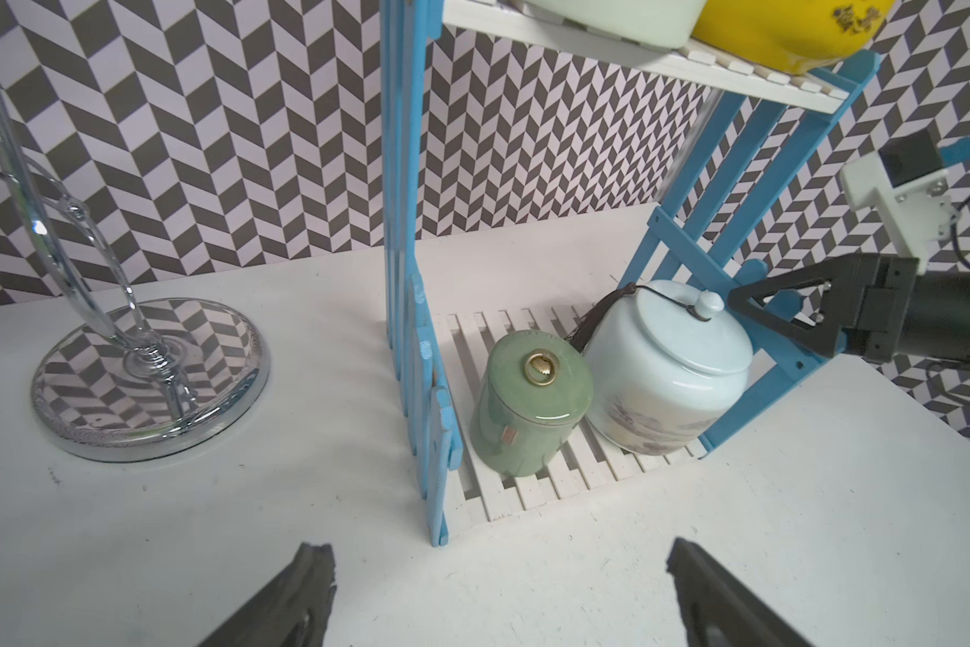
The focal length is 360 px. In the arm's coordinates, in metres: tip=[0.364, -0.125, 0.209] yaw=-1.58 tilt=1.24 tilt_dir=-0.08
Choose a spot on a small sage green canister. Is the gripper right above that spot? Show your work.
Small sage green canister: at (537, 385)
Spot straight below the gripper: below the image
Error right in the image ≈ 0.057 m
Error up in the image ≈ 0.134 m
Image right, in the arm's axes = (cos(yaw), sin(yaw)) = (cos(-1.58), sin(-1.58)) = (-0.009, -1.000)
Image up, in the arm's axes = (-sin(yaw), cos(yaw)) = (1.000, -0.009)
Move = error right * image right + error up * image up = 0.057 * (-0.009, -1.000) + 0.134 * (1.000, -0.009) = (0.133, -0.058) m
Target = tip + move = (0.364, -0.125) + (0.133, -0.058) = (0.497, -0.183) m
Distance to move = sqrt(0.133^2 + (-0.058)^2) = 0.145 m
Lined up (within 0.02 m)? 0.145 >= 0.02, so no
